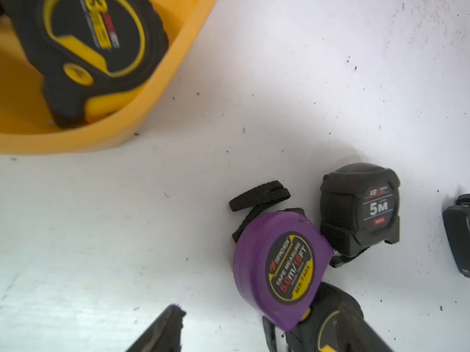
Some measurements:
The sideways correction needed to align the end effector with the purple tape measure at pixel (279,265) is 15 mm right.
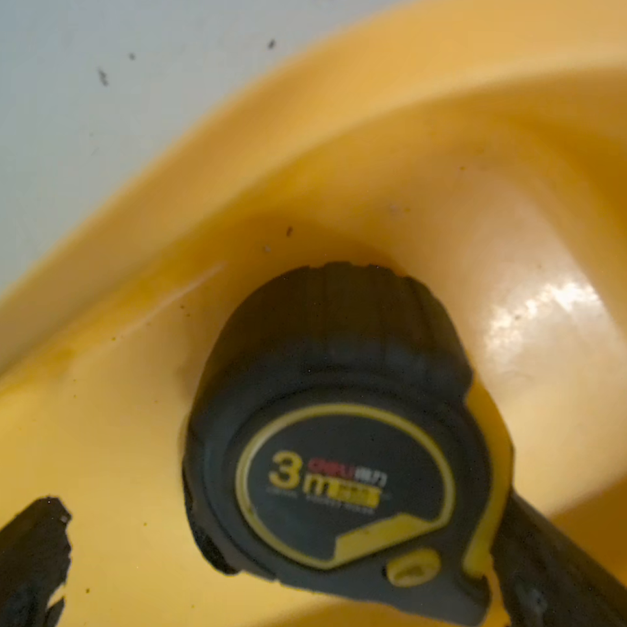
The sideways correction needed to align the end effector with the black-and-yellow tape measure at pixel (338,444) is 11 mm right.
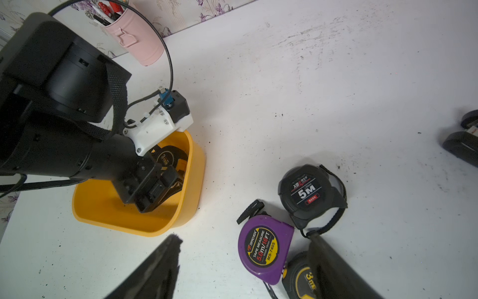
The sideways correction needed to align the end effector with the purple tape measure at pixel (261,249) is 26 mm right.
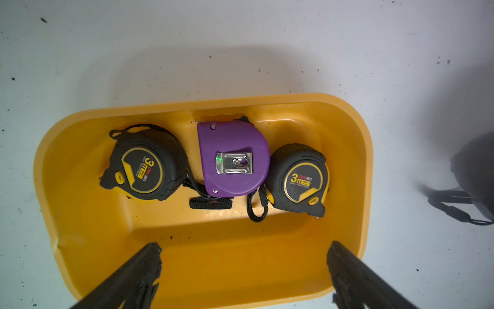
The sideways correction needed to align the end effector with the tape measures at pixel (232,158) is 11 mm left.
